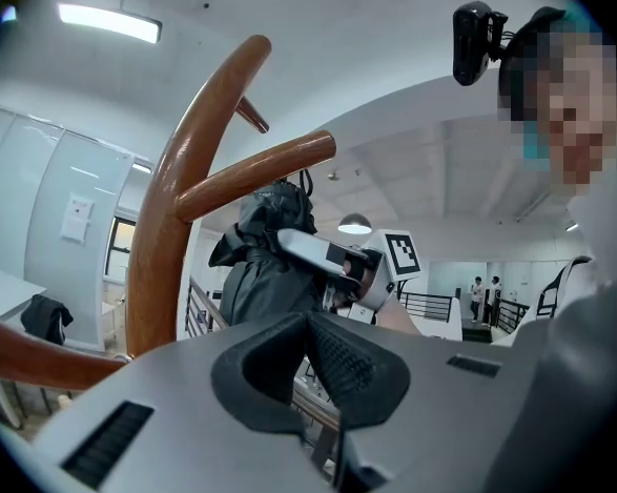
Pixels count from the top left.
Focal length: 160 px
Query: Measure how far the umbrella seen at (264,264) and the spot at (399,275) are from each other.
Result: 0.150 m
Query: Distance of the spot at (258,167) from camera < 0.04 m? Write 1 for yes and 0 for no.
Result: 0
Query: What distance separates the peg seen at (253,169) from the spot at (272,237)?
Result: 0.082 m
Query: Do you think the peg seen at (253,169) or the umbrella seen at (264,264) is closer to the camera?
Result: The peg
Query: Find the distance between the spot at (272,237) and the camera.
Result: 0.158 m
